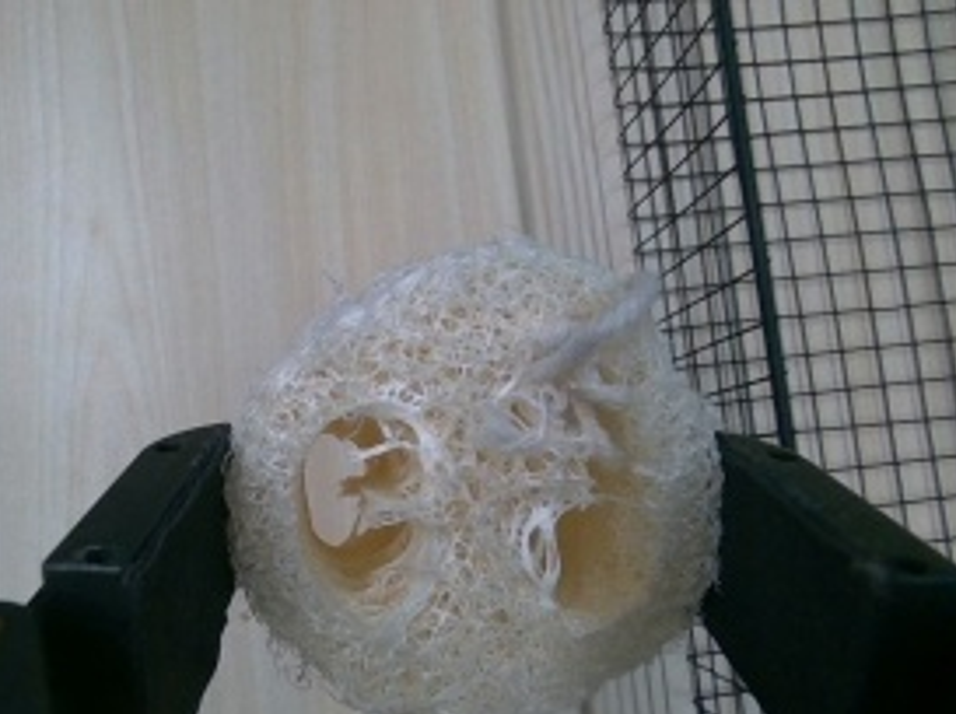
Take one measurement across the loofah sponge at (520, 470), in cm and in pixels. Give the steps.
True size ~ 5.6 cm
Edges: (249, 595), (688, 393)
Size in pixels = sqrt((688 - 249)**2 + (595 - 393)**2) = 483 px
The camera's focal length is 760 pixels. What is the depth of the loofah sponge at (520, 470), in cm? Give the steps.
Distance from the camera = focal length * true size / size in pixels = 760 * 5.6 / 483 = 8.8 cm
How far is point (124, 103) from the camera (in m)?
0.251
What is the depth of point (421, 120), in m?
0.256
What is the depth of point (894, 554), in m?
0.067
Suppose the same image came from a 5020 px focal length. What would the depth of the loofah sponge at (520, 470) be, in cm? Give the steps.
Distance from the camera = focal length * true size / size in pixels = 5020 * 5.6 / 483 = 58.2 cm
